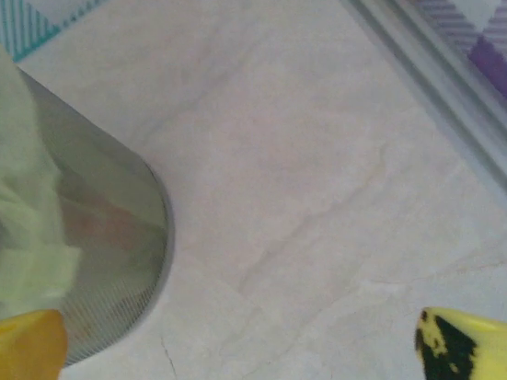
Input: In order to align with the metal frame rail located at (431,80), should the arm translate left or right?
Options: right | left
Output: right
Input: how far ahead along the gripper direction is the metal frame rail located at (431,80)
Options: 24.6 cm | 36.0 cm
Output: 24.6 cm
